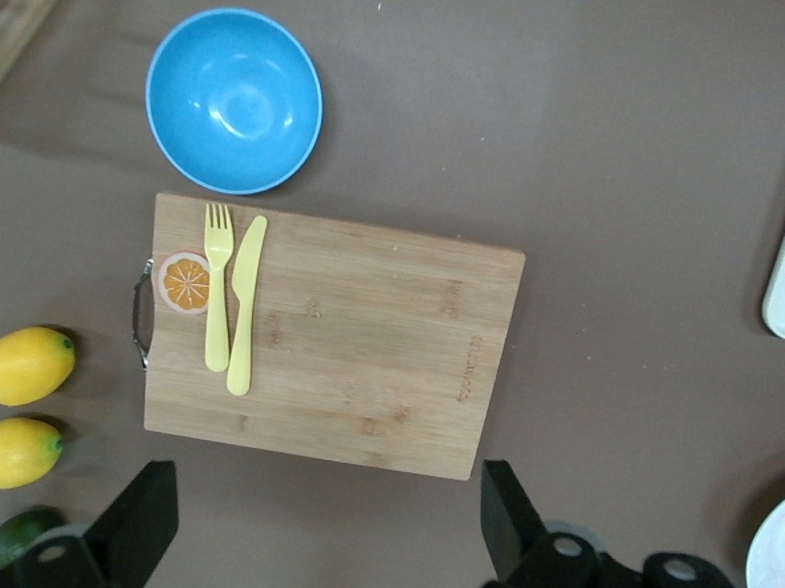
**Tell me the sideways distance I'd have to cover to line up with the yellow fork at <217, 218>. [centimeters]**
left by 11.6

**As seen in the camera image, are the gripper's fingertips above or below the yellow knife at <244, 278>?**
below

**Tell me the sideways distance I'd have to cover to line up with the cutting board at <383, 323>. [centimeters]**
right by 2.8

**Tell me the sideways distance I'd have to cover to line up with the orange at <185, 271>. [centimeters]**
left by 14.8

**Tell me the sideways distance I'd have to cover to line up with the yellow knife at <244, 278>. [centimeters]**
left by 9.6

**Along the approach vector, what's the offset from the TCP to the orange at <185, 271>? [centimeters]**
30.2

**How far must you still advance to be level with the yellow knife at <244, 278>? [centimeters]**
30.2

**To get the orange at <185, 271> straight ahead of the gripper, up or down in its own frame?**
up

